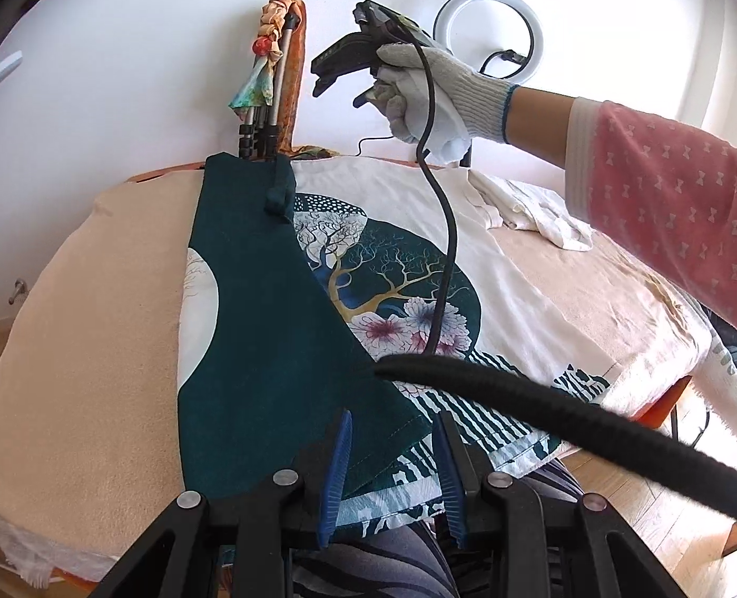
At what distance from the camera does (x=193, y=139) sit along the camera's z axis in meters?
0.520

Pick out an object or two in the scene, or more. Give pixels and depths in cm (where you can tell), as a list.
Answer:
- crumpled white garment [535,210]: 47.4 cm
- beige towel [87,304]
- black cable [567,409]

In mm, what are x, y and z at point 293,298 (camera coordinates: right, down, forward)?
(-59, -1, 251)

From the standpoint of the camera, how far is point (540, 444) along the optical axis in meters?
0.180

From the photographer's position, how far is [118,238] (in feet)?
0.987

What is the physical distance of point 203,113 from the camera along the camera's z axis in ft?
1.619

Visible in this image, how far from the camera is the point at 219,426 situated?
6.35 inches

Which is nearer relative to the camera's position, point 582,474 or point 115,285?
point 115,285

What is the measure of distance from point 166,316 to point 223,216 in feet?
0.529

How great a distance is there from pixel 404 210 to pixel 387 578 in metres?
0.405

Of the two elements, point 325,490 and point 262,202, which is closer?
point 325,490

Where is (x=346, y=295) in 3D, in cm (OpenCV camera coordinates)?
(-1.8, -0.3, 26.6)

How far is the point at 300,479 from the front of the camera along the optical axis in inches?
2.86

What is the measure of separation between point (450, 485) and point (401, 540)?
108 millimetres

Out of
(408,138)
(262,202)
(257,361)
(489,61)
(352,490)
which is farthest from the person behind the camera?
(489,61)

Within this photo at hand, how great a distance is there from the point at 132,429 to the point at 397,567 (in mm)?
177

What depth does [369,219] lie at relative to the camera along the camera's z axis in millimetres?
387

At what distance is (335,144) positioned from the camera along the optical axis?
2.059 ft
